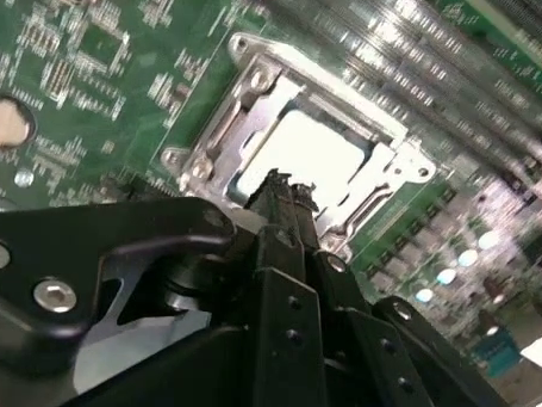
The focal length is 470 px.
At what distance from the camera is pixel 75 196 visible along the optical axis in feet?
0.704

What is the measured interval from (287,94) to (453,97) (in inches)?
2.57

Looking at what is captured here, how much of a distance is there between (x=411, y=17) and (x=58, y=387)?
16.5cm

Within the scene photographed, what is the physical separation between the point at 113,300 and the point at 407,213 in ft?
0.525

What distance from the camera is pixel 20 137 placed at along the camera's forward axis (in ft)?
0.636

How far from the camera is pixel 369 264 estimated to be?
0.766ft

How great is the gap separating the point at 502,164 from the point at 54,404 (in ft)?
0.639

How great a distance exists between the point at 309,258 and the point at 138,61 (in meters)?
0.109

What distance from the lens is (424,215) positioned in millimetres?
220

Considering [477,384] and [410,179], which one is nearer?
[477,384]

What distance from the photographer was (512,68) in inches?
7.32

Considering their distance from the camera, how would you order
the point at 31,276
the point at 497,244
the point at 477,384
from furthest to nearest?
the point at 497,244, the point at 477,384, the point at 31,276

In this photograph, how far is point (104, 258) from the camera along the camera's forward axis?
0.268ft

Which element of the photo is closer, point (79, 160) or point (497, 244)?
point (79, 160)

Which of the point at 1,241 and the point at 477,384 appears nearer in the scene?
the point at 1,241

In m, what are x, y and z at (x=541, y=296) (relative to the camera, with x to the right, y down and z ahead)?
(0.135, 0.047, 0.239)

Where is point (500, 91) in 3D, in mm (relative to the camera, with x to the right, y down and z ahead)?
(89, -43, 190)

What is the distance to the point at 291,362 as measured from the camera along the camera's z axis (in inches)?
2.95

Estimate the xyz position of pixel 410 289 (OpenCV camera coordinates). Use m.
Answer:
(0.071, 0.044, 0.241)

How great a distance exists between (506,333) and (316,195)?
133mm

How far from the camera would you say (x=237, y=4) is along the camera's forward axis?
0.176m

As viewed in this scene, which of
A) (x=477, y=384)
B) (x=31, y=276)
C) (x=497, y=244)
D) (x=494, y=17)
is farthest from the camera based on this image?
(x=497, y=244)

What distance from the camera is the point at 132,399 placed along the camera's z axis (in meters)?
0.063
